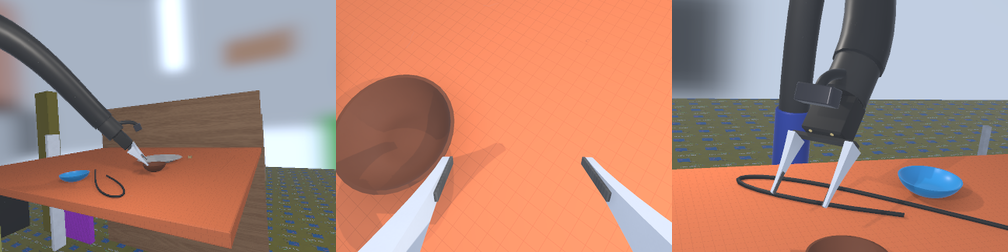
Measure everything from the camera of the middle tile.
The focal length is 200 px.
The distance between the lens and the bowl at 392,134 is 18.9cm.
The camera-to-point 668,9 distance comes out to 22.1cm.
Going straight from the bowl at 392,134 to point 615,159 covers 19.9cm.
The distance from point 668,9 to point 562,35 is 11.9cm.
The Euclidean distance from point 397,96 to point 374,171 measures 6.9cm.
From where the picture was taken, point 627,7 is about 22.7cm away.
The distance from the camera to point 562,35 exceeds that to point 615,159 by 4.9cm.
